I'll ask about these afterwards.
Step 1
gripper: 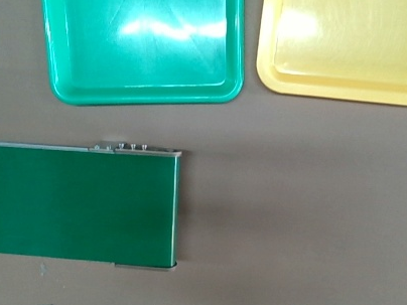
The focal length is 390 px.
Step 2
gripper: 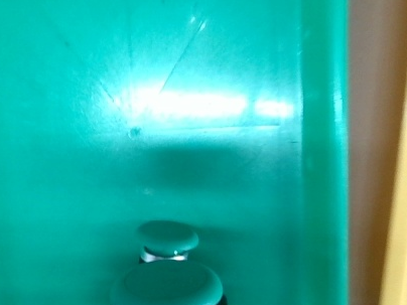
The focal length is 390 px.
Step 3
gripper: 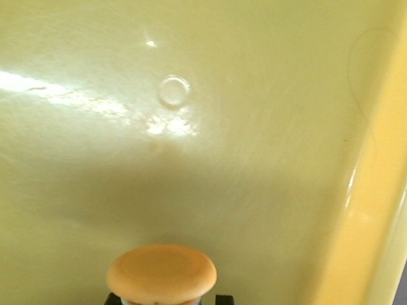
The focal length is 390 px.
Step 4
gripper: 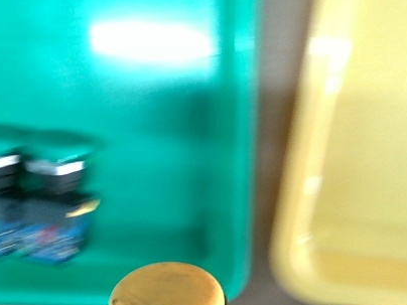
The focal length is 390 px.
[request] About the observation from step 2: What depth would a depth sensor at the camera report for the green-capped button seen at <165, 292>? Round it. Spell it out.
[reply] Thirteen centimetres
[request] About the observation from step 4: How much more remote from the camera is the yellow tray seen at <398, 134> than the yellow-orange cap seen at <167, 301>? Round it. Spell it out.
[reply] Thirteen centimetres
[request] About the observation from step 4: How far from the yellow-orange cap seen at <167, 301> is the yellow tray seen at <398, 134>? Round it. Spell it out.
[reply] Nineteen centimetres
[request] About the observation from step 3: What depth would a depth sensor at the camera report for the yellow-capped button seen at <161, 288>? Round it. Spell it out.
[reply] Twelve centimetres
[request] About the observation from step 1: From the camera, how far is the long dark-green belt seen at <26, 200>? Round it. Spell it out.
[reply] Fifty centimetres
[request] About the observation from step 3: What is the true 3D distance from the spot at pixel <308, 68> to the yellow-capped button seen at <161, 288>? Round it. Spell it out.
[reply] Fourteen centimetres
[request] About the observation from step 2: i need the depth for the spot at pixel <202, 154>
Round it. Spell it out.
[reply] Twenty-five centimetres
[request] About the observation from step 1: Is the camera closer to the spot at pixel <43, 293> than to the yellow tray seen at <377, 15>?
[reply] No
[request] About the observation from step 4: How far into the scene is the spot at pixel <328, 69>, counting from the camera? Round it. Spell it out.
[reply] Twenty-three centimetres
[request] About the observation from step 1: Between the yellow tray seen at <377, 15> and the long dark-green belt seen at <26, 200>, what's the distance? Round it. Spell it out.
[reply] Fifty centimetres
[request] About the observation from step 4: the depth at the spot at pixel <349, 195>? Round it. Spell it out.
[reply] Twenty-five centimetres
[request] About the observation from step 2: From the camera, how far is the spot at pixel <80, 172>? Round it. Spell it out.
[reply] Twenty-five centimetres
